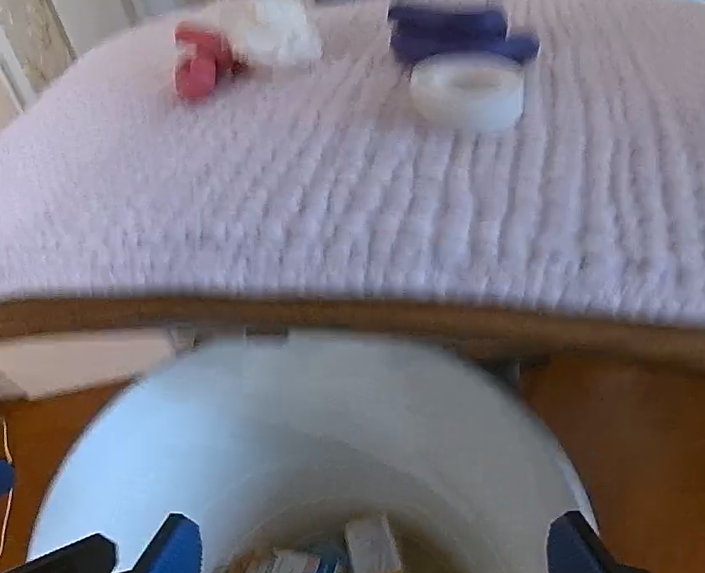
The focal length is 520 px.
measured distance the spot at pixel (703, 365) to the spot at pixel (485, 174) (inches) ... 4
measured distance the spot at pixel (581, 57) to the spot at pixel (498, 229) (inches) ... 7
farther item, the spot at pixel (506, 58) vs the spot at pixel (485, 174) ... spot at pixel (506, 58)
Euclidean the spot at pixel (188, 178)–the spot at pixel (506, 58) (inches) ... 7
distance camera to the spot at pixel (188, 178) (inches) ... 10
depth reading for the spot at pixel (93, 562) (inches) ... 4
